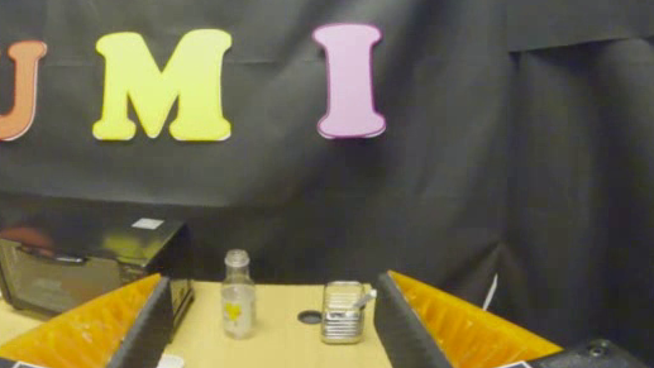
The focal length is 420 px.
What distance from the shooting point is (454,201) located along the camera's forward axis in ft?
3.33

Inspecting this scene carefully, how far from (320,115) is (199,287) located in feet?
1.72

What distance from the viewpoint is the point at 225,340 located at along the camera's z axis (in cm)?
65.0

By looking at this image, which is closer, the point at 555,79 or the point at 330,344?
the point at 330,344

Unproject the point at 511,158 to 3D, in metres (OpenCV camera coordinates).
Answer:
(0.492, -0.059, 0.999)

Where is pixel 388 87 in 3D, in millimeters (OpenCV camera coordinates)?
(152, -253, 933)

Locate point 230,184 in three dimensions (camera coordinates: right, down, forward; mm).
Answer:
(-226, 3, 944)

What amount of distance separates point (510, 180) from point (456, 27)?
1.537ft

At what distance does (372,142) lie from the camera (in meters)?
0.96

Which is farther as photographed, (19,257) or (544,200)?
(544,200)

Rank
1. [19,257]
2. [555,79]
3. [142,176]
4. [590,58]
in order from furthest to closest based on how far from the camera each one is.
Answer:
[142,176], [555,79], [590,58], [19,257]

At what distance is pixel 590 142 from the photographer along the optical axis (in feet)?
2.31

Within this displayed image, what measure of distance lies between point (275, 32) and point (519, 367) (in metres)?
0.94

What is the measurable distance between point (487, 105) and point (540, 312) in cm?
60.1

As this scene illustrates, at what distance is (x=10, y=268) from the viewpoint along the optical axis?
57.0 centimetres

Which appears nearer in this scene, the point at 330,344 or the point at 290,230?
the point at 330,344

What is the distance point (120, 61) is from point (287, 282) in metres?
0.76

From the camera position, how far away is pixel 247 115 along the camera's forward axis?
92.1 centimetres

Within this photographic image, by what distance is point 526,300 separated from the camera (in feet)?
2.95

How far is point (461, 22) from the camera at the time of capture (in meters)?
0.93

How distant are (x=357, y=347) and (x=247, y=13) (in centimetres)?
84.9

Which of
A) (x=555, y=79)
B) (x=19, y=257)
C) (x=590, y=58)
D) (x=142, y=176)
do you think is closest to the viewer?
(x=19, y=257)

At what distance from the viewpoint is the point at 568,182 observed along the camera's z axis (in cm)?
78.0
